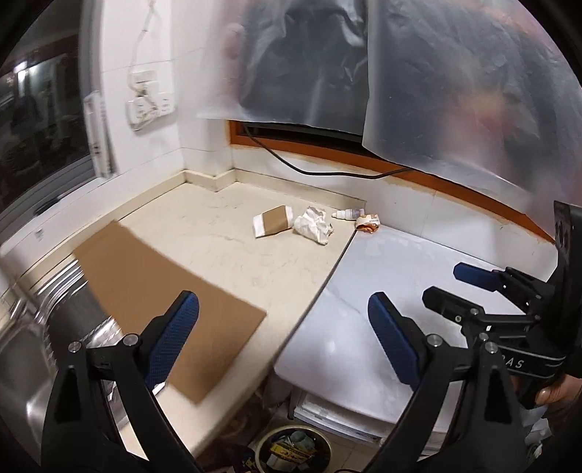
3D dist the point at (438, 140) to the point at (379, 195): 22.9 centimetres
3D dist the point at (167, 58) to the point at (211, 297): 81.7 centimetres
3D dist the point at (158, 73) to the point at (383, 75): 73.1 centimetres
